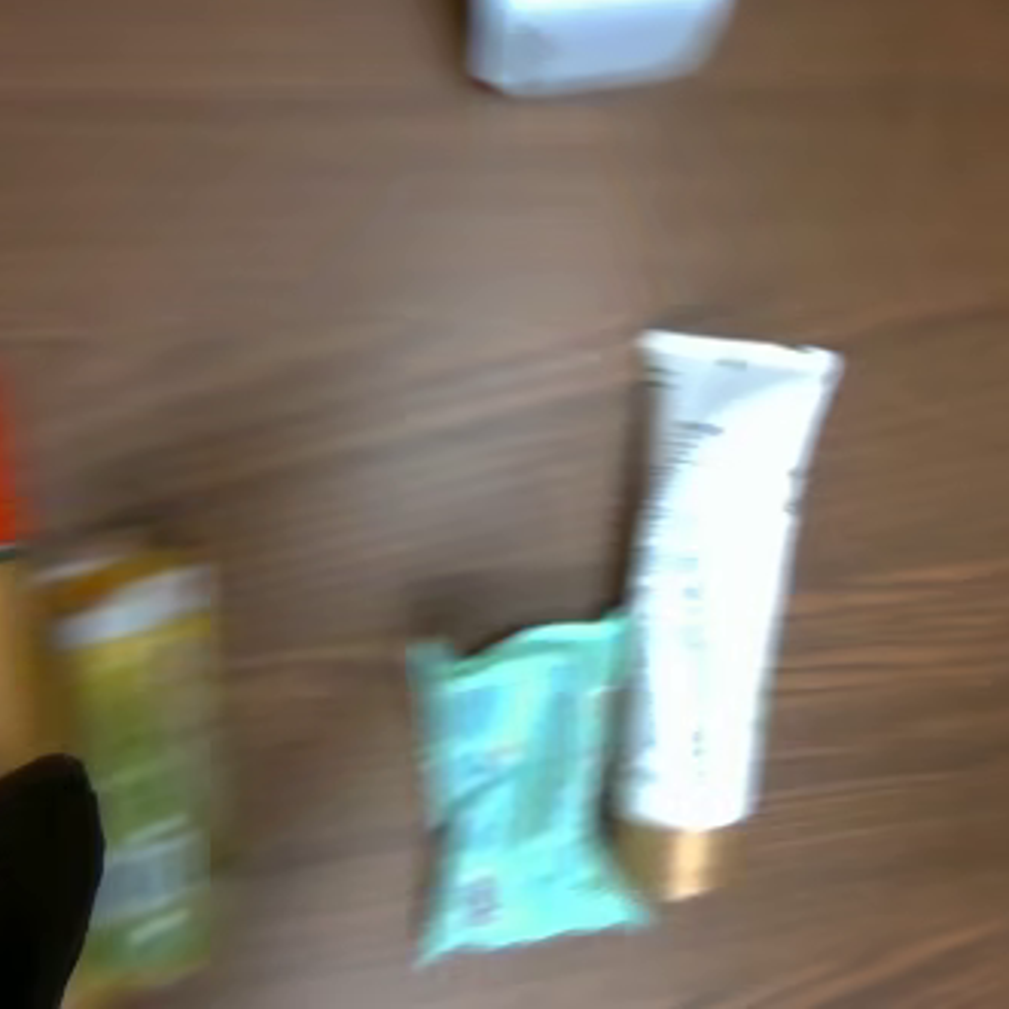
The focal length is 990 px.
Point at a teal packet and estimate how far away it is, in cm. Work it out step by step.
Location: (516, 702)
Endpoints: (512, 637), (535, 941)
Span in pixels = √((535 − 512)² + (941 − 637)²) = 305 px
Real span ≈ 11.4 cm
Distance = focal length × real span ÷ span in pixels = 990 × 11.4 ÷ 305 = 37.0 cm
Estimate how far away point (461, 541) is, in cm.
39.0
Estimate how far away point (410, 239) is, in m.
0.39
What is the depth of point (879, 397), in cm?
43.6
